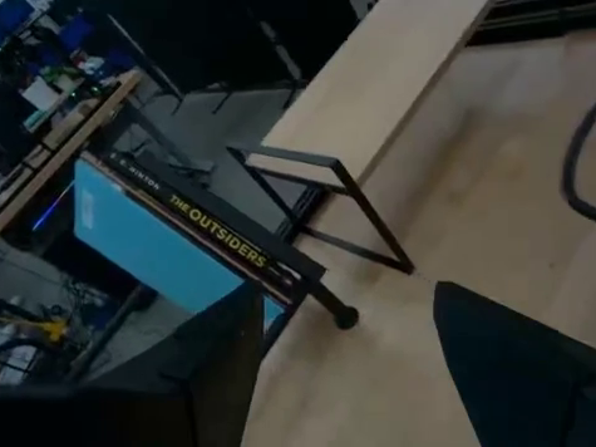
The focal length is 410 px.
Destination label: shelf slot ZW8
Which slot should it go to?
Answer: Slot ZW8
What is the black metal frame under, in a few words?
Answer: The raised wooden shelf
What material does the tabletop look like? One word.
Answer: Wood
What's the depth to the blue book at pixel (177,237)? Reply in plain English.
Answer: Roughly 37.0 centimetres from the viewpoint.
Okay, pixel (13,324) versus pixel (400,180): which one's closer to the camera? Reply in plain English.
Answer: The nearer one is pixel (400,180).
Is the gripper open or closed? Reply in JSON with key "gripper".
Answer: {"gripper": "open"}
